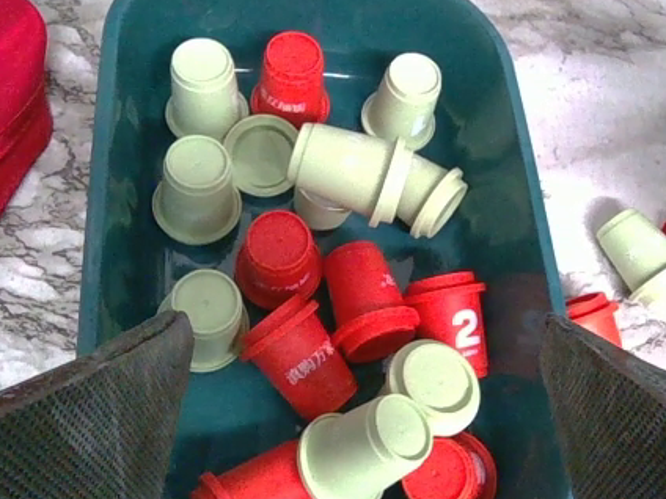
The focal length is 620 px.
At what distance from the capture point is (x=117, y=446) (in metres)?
0.11

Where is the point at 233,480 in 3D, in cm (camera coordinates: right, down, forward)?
(-3.4, 7.9, 21.1)

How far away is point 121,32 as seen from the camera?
9.03 inches

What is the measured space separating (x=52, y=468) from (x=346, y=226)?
8.10 inches

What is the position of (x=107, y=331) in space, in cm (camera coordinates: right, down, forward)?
(-7.1, 2.6, 19.8)

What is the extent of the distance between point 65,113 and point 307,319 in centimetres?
14.9

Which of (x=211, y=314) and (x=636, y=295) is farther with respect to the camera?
(x=636, y=295)

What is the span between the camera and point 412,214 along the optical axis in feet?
0.88

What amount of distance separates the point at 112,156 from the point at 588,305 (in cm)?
20.0

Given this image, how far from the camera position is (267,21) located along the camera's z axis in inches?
10.96

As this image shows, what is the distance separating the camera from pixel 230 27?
0.908 feet

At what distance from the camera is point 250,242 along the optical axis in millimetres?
229

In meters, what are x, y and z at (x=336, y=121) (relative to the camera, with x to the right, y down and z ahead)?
(0.002, -0.063, 0.302)

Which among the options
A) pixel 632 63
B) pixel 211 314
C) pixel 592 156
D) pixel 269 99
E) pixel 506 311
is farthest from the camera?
pixel 632 63

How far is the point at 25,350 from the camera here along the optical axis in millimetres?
244

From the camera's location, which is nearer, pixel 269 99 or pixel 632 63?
pixel 269 99

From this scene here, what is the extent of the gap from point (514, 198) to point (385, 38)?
0.10 meters

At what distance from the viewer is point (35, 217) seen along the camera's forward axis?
0.26m

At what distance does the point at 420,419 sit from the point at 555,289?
0.07 metres

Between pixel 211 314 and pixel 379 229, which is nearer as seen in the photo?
pixel 211 314

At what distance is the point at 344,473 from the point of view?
7.94 inches

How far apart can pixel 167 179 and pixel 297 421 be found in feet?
0.35

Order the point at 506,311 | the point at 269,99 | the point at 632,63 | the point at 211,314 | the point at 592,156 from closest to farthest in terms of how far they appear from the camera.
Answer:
1. the point at 211,314
2. the point at 506,311
3. the point at 269,99
4. the point at 592,156
5. the point at 632,63
